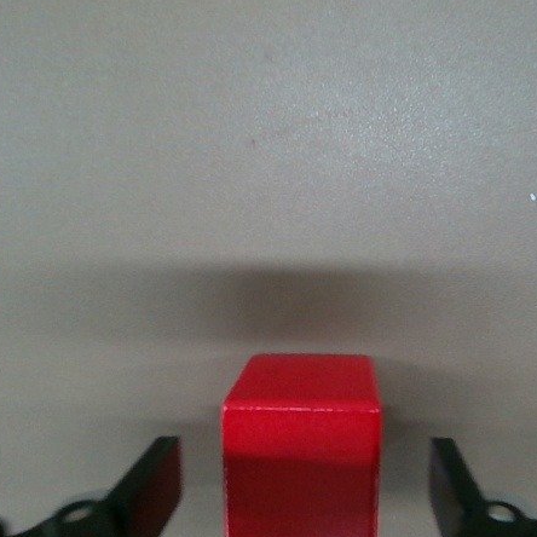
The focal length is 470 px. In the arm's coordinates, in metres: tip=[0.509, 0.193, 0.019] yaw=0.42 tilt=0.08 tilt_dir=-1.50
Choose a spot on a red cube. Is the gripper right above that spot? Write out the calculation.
Red cube: pixel (301, 428)
Going straight down, the gripper lands at: (305, 452)
Error right in the image ≈ 0.001 m
Error up in the image ≈ 0.020 m
Image right, in the arm's axes = (cos(yaw), sin(yaw)) = (cos(0.42), sin(0.42)) = (0.913, 0.408)
Image up, in the arm's axes = (-sin(yaw), cos(yaw)) = (-0.408, 0.913)
Move = error right * image right + error up * image up = 0.001 * (0.913, 0.408) + 0.020 * (-0.408, 0.913) = (-0.007, 0.019) m
Target = tip + move = (0.509, 0.193) + (-0.007, 0.019) = (0.502, 0.212) m
Length of the move = sqrt((-0.007)^2 + 0.019^2) = 0.02025 m
Lined up (within 0.02 m)? 0.02025 >= 0.02, so no
